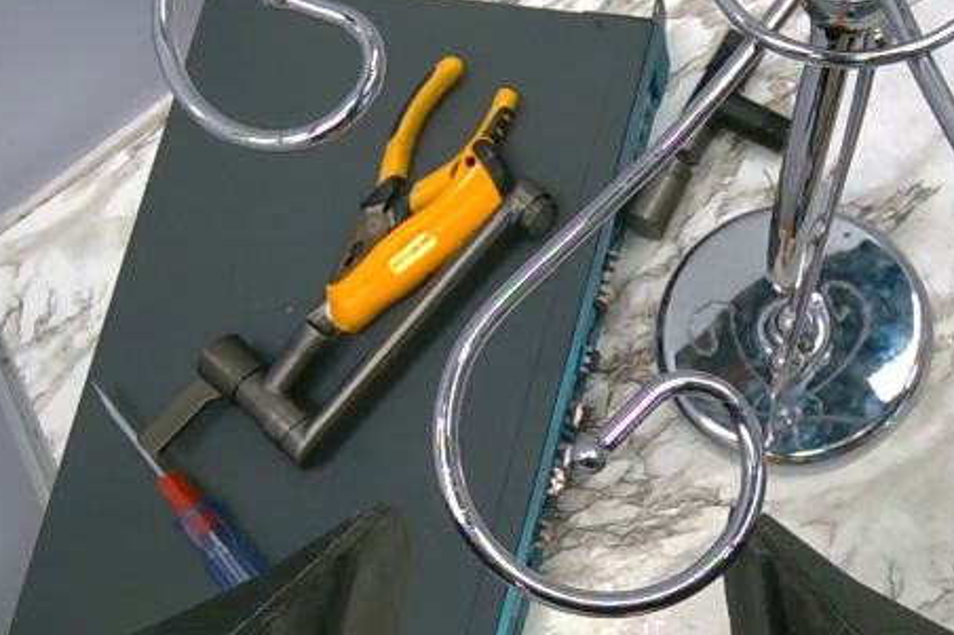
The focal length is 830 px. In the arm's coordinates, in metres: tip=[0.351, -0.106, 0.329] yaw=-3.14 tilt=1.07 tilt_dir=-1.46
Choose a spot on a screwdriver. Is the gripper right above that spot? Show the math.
Screwdriver: pixel (229, 557)
Spot straight below the gripper: (699, 566)
Gap right in the image ≈ -0.245 m
Gap up in the image ≈ 0.003 m
Image right, in the arm's axes = (cos(yaw), sin(yaw)) = (cos(-3.14), sin(-3.14)) = (-1.000, -0.002)
Image up, in the arm's axes = (-sin(yaw), cos(yaw)) = (0.002, -1.000)
Move = gap right × image right + gap up × image up = -0.245 × (-1.000, -0.002) + 0.003 × (0.002, -1.000) = (0.245, -0.003) m
New position = tip + move = (0.351, -0.106) + (0.245, -0.003) = (0.596, -0.109) m
Length of the move = √(0.245² + (-0.003)²) = 0.245 m
Lined up (within 0.02 m)? 0.245 ≥ 0.02, so no
